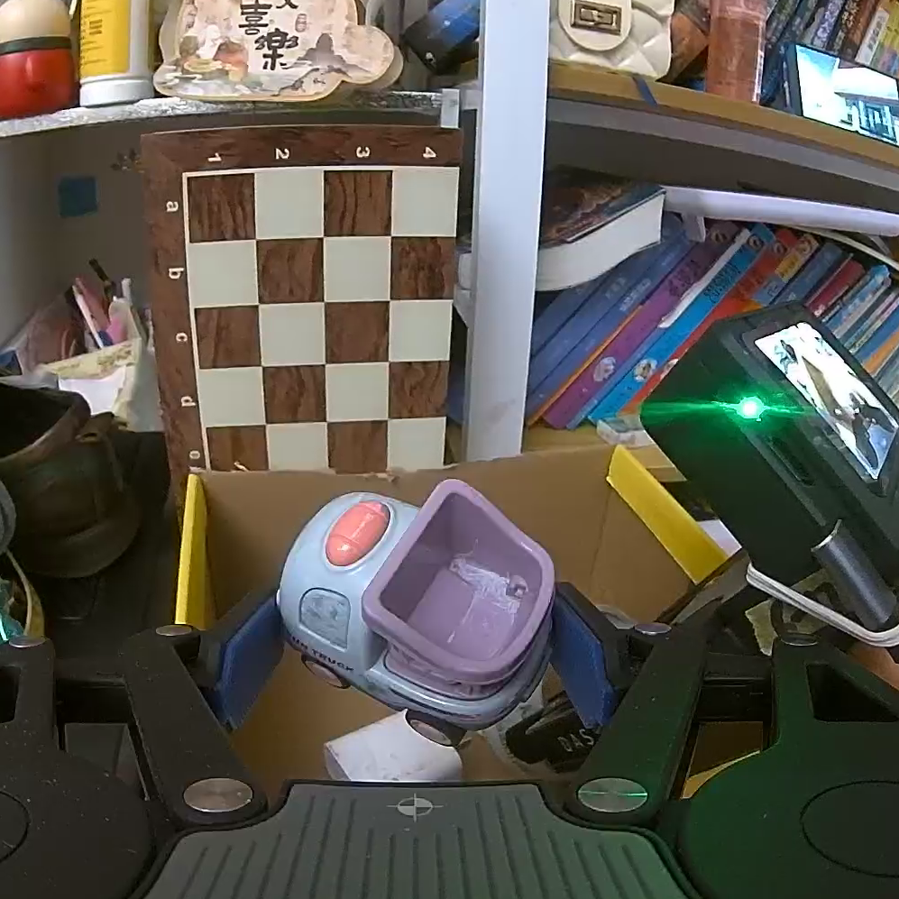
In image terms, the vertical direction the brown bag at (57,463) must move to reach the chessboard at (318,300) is up.
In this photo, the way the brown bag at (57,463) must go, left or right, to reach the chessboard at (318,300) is right.
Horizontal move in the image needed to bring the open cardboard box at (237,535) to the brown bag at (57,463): left.
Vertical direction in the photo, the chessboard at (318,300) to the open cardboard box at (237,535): down.
